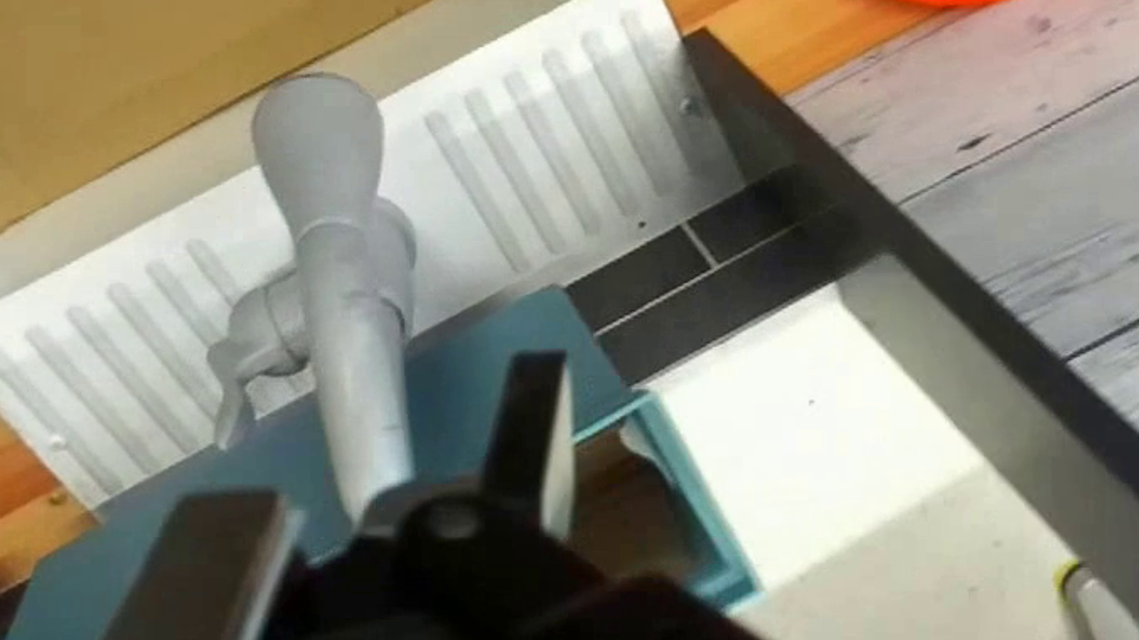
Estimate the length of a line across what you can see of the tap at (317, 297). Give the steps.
True size ~ 6.4 cm
Opposite edges: (243, 297), (412, 298)
Apparent size = sqrt((412 - 243)**2 + (298 - 297)**2) = 169 px
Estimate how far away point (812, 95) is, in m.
0.539
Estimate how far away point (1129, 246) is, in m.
0.385
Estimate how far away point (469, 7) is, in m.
0.560
